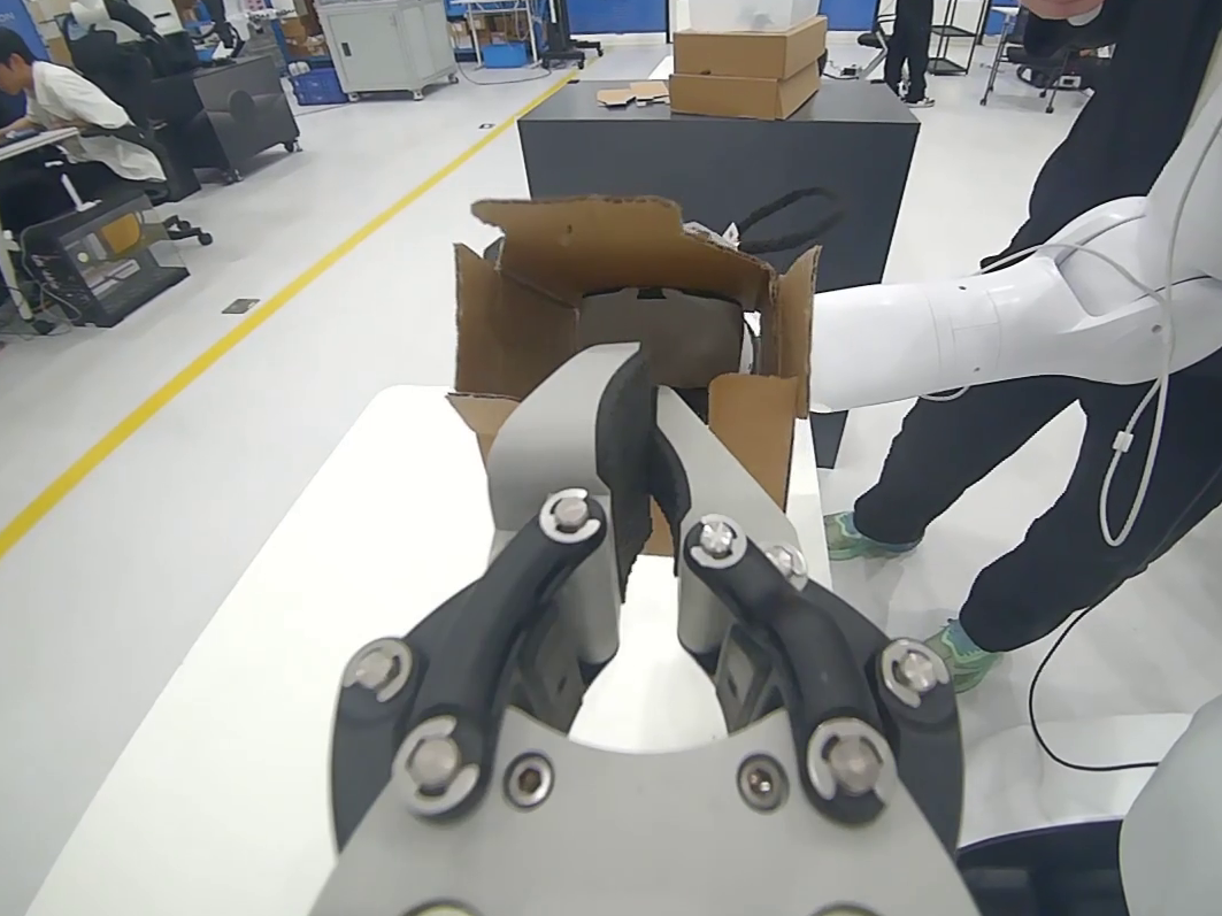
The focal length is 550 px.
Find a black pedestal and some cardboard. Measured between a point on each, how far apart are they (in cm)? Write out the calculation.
Black pedestal: at (851, 143), depth ≈ 95.1 cm
Cardboard: at (693, 92), depth ≈ 98.5 cm
Offset across the image ≈ 29.4 cm
Depth offset = 98.5 - 95.1 = 3.4 cm
Distance = sqrt(offset across the image^2 + depth offset^2) = sqrt(29.4^2 + 3.4^2) = 29.6 cm
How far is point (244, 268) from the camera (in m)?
2.538
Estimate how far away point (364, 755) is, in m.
0.062
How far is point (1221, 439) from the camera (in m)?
0.556
